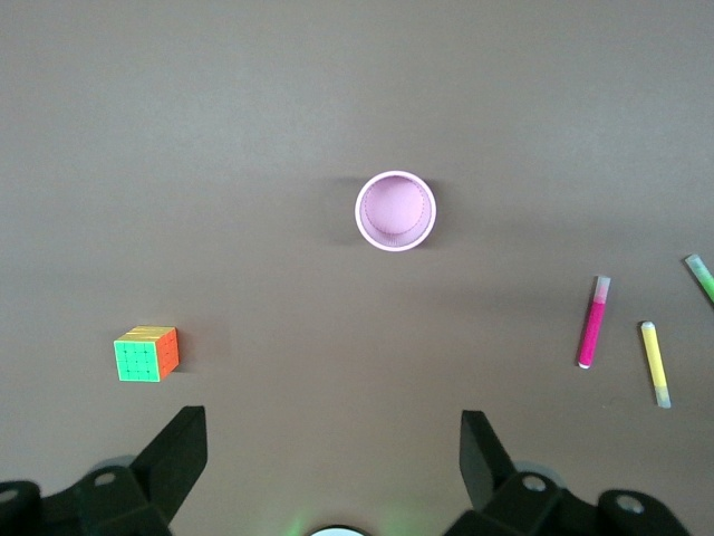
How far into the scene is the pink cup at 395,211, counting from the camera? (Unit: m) Estimated at 0.576 m.
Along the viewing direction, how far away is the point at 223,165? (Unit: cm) It's about 58.0 cm away.
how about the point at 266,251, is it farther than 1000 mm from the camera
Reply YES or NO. NO
